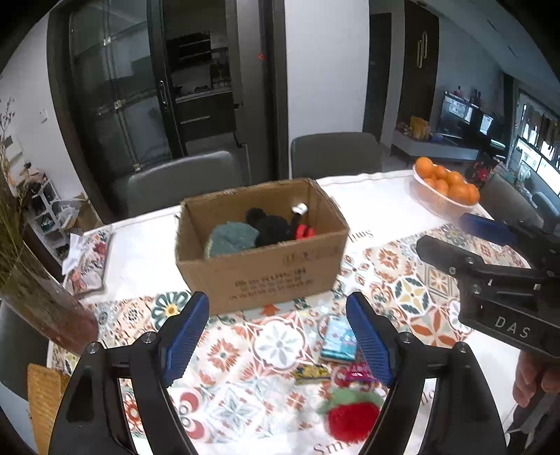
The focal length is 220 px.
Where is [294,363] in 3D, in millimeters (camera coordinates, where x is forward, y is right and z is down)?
(290, 27, 192)

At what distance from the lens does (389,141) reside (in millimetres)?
2416

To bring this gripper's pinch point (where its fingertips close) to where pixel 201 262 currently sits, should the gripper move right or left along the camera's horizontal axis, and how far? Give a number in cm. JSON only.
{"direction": "left", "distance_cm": 9.0}

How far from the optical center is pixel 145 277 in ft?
1.334

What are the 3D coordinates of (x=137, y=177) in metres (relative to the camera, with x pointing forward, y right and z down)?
(0.529, -0.422, -0.183)

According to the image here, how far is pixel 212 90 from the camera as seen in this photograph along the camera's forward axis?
2.400 meters

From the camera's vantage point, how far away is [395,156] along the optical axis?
239.4 cm

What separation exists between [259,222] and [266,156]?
1.393 metres

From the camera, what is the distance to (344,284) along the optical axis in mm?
386

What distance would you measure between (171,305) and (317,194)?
1.113ft

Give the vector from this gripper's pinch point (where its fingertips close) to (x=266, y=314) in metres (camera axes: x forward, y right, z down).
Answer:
(0.221, -0.018, 0.095)

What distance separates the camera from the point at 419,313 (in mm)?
325

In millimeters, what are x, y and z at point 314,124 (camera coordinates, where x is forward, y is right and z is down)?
(1298, 248, -765)

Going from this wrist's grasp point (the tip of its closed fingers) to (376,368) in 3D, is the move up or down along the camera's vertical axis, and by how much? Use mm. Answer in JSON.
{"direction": "down", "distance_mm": 20}

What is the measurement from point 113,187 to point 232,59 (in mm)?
1288

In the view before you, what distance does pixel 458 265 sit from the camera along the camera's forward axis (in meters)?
0.090

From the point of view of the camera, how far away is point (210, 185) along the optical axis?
595mm

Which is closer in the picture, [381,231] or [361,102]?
[381,231]

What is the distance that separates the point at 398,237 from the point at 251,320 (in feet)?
1.262

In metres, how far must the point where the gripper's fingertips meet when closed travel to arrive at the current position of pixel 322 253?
0.164

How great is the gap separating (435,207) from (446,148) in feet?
8.610

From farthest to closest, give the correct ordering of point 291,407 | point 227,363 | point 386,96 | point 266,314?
1. point 386,96
2. point 266,314
3. point 227,363
4. point 291,407

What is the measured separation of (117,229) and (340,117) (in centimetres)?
145.8

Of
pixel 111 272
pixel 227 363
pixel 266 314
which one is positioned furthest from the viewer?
pixel 111 272

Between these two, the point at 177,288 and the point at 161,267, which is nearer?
the point at 177,288

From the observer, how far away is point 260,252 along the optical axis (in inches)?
9.89
